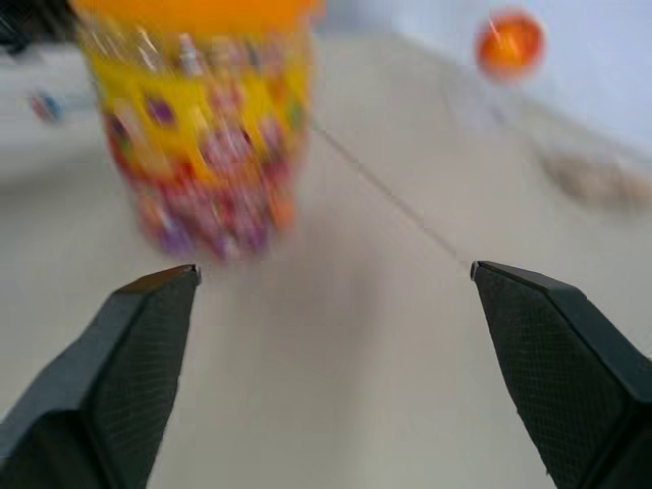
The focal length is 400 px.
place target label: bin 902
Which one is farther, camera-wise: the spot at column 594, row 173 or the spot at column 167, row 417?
The spot at column 594, row 173 is farther.

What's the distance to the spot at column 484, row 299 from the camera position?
Depth: 0.099 metres.

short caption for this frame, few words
Gripper over pale surface near colorful tub

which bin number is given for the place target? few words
Bin 902

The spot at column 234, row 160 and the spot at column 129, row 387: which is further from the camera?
That's the spot at column 234, row 160.

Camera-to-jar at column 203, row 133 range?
Roughly 0.204 metres from the viewpoint.

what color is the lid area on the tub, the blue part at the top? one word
Orange

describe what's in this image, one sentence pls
A blurry wrist-camera view of a pale surface with a colorful tub with an orange top at upper left, a small shiny orange-red round object at upper right, and two dark gripper fingers in the foreground.

